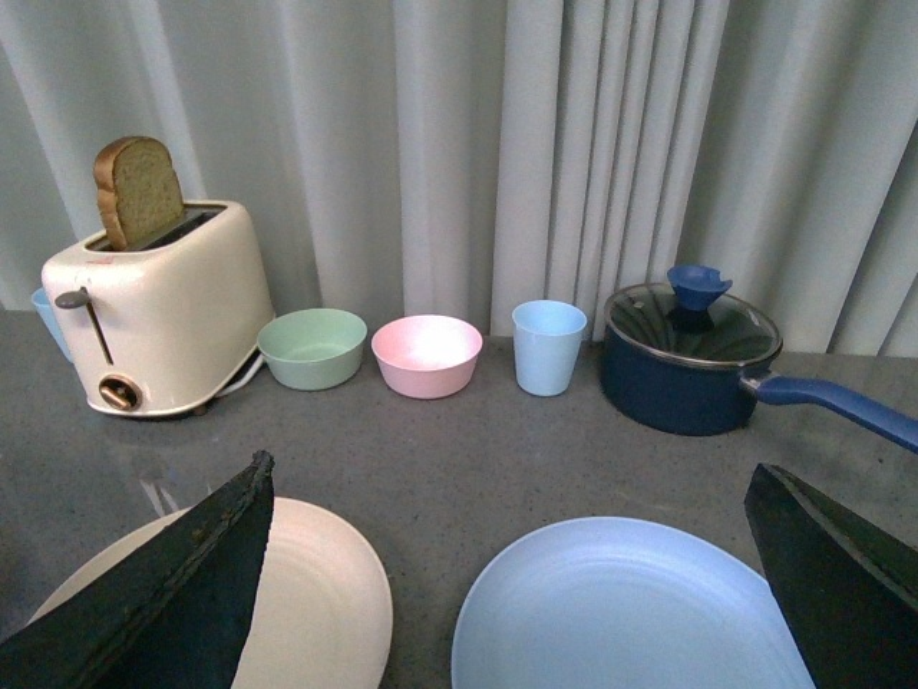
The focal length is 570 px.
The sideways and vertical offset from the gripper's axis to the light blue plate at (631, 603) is 108mm right and 271mm down.
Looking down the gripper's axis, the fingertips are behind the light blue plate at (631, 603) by 172mm.
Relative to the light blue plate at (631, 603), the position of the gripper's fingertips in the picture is higher.
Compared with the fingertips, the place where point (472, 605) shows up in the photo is lower.
